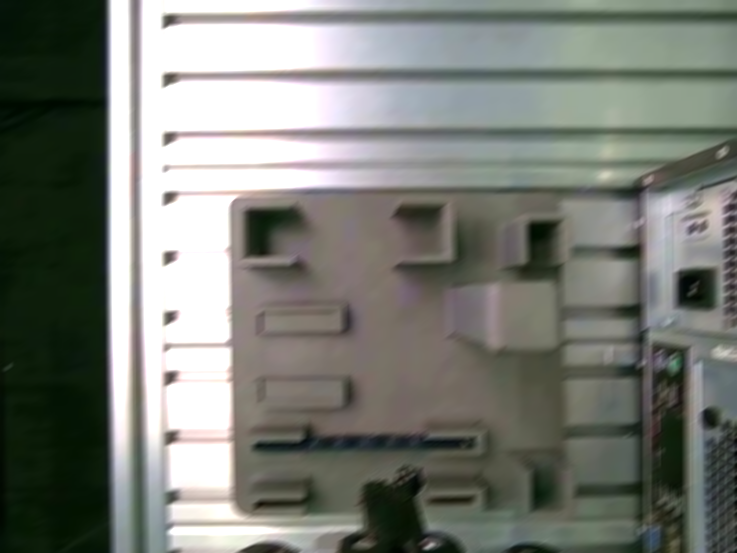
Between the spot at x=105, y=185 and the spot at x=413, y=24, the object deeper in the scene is the spot at x=105, y=185.
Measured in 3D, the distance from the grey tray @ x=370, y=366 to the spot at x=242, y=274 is 4 in.
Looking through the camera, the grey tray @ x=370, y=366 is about 14 in away.
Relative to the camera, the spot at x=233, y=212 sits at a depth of 14 in.
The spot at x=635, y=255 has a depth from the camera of 15 in.
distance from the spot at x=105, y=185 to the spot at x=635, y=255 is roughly 44 in
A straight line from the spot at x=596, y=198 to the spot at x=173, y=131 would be 11 in long.
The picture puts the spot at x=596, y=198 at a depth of 15 in.
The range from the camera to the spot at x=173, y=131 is 14 in.
